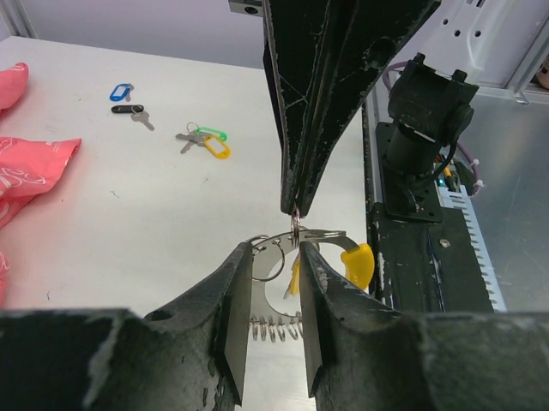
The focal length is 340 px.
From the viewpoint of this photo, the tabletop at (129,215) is 384 mm away.
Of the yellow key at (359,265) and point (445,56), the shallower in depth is the yellow key at (359,265).
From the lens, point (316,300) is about 85 mm away.
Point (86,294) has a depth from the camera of 316 mm.
